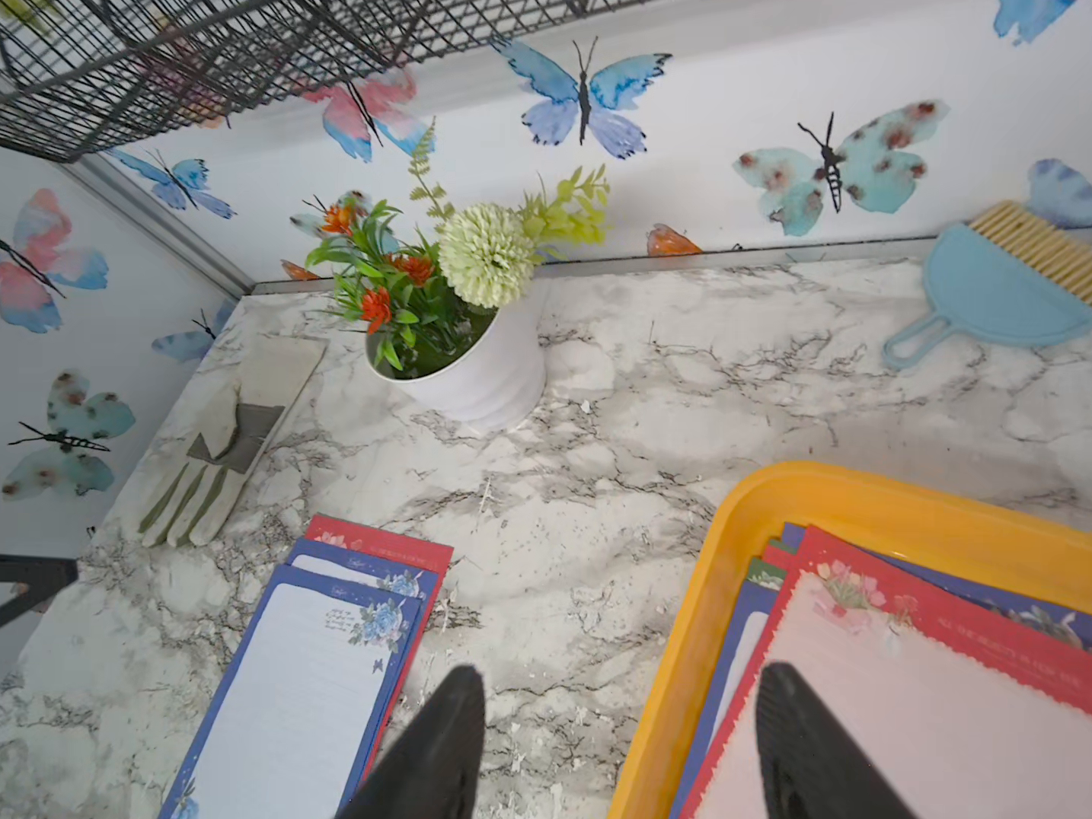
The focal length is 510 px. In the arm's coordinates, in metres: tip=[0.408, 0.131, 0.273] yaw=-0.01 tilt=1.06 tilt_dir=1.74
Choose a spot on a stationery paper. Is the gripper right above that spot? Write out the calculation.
Stationery paper: at (285, 740)
Spot straight below the gripper: (736, 739)
Offset right in the image ≈ -0.341 m
Offset up in the image ≈ 0.000 m
Image right, in the arm's axes = (cos(yaw), sin(yaw)) = (cos(-0.01), sin(-0.01)) = (1.000, -0.010)
Image up, in the arm's axes = (-sin(yaw), cos(yaw)) = (0.010, 1.000)
Move = offset right · image right + offset up · image up = -0.341 · (1.000, -0.010) + 0.000 · (0.010, 1.000) = (-0.341, 0.003) m
Target = tip + move = (0.408, 0.131) + (-0.341, 0.003) = (0.067, 0.134) m
Distance to move = √((-0.341)² + 0.003²) = 0.341 m
Lined up (within 0.02 m)? 0.341 ≥ 0.02, so no
